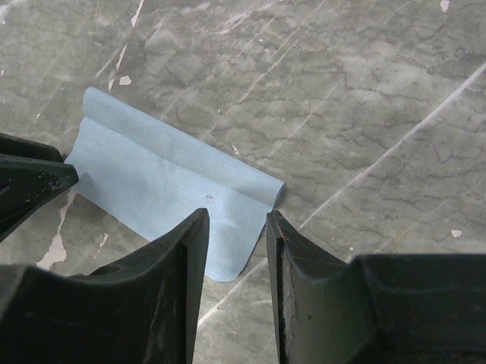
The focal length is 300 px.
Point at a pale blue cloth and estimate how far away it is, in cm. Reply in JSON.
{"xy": [149, 174], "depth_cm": 18.1}
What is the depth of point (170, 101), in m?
0.179
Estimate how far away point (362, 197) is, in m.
0.150
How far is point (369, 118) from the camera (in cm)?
14.9
